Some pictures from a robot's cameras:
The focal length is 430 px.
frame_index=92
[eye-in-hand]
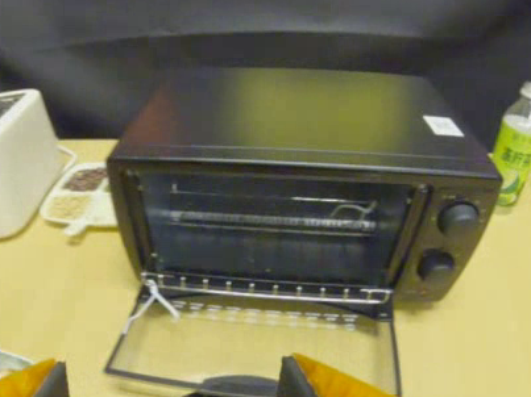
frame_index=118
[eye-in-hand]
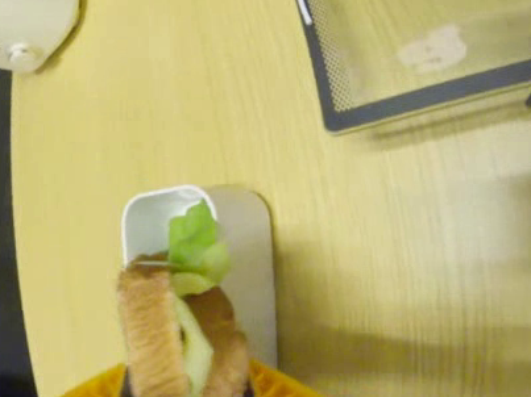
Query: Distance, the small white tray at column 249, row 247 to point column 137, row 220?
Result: 2.5 in
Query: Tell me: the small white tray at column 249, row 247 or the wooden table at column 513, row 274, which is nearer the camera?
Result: the wooden table
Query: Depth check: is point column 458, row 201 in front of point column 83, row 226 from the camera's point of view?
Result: yes
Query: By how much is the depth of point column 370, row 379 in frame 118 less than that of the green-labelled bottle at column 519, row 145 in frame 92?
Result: 11.7 in
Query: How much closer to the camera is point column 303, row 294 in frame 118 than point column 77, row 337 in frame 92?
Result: 6.6 in
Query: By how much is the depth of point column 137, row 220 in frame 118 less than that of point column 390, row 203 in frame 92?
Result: 6.3 in
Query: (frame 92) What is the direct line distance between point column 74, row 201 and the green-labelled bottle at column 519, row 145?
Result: 23.8 in
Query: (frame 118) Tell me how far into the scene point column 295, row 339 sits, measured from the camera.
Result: 8.6 in
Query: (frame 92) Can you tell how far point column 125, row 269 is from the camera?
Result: 18.7 in
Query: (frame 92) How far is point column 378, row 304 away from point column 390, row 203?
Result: 4.5 in
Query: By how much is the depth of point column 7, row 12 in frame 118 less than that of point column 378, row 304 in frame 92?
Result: 4.8 in
